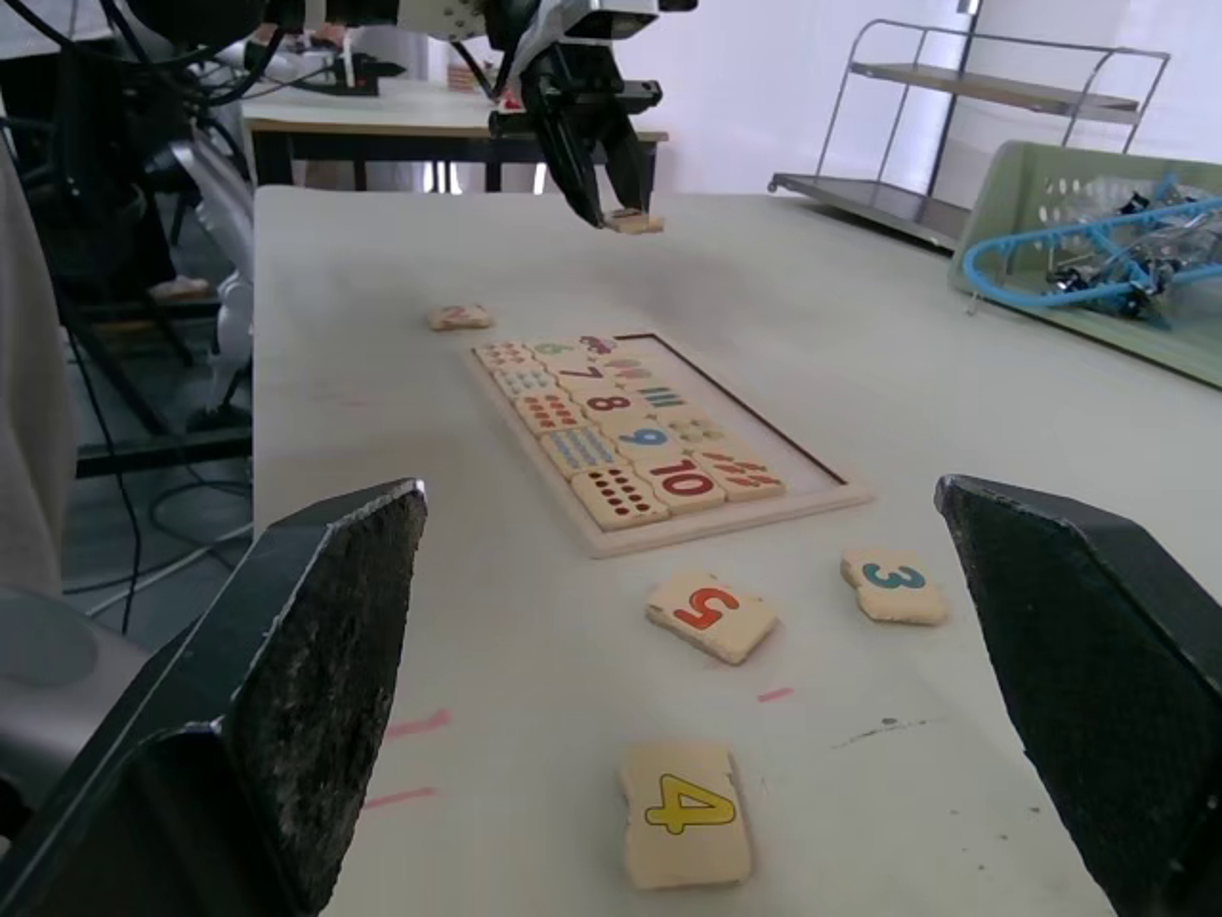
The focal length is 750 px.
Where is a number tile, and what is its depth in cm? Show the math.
Location: (898, 593)
Opposite edges: (850, 586), (936, 586)
Size in the image = 936 - 850 = 86 px
Physical size ~ 2.9 cm
Distance = focal length * physical size / size in the image = 750 * 2.9 / 86 = 25.3 cm
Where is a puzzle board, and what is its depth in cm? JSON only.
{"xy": [652, 453], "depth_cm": 31.8}
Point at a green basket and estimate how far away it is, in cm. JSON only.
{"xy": [1033, 176], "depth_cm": 58.4}
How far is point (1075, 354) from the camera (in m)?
0.48
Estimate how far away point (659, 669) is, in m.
0.21
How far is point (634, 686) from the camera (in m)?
0.21
